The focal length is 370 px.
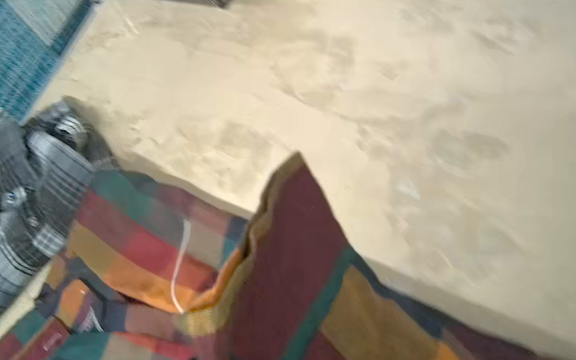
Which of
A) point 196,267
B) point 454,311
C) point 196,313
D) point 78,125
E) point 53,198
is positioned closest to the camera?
point 196,313

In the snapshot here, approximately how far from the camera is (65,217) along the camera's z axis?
399 millimetres

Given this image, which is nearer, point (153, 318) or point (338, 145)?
point (153, 318)

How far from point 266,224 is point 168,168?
36.0cm

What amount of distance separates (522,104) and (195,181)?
32.8 cm

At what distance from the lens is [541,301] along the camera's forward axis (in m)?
0.326

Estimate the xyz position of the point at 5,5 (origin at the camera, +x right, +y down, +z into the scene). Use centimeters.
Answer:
(-47.5, -27.7, 53.7)

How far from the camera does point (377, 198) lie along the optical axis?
0.379 m

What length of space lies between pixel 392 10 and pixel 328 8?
77mm

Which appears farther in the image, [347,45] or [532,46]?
[347,45]

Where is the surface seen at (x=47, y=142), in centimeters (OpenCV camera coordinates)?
(-30.3, -4.4, 41.7)

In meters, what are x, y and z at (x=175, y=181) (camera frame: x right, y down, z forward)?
(-0.137, 0.002, 0.433)

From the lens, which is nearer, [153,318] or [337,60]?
[153,318]

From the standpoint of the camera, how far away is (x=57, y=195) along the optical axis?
0.401 m

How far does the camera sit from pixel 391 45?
0.450 meters

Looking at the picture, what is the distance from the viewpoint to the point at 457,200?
36.7 centimetres

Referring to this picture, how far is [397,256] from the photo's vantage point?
35.5cm

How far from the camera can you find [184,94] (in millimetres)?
487

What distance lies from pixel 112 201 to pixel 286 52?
27.5 cm

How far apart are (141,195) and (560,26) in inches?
17.70

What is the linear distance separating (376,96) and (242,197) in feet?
0.578

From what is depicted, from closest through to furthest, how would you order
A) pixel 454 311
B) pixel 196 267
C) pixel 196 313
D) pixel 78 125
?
pixel 196 313 → pixel 454 311 → pixel 196 267 → pixel 78 125

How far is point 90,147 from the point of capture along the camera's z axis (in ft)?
1.516
